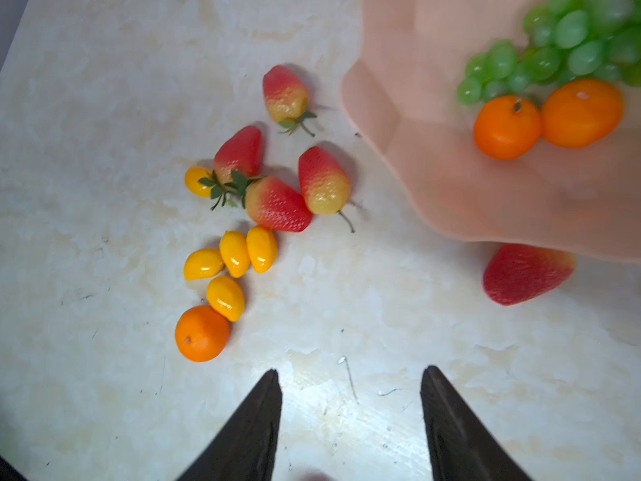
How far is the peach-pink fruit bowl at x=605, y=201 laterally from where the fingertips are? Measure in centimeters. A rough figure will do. Estimate: 15 centimeters right.
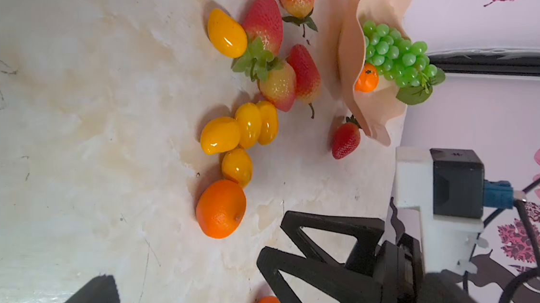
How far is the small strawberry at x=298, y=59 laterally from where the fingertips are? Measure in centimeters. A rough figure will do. Estimate: 4 centimeters right.
